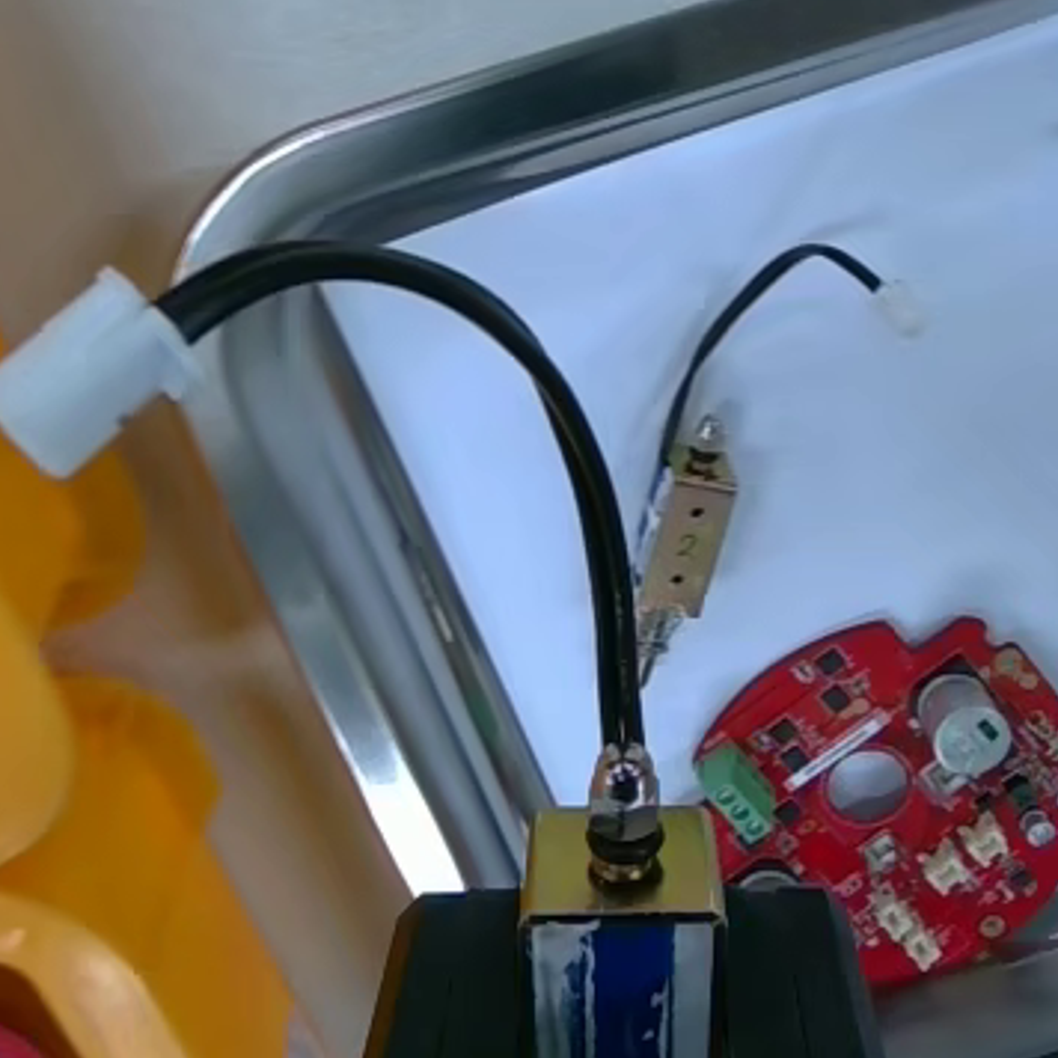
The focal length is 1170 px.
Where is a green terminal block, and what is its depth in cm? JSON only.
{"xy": [723, 777], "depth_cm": 25.1}
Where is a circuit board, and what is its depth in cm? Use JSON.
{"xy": [937, 803], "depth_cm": 26.1}
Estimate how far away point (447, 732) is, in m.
0.234
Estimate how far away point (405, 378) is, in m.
0.219
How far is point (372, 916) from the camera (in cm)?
27.4
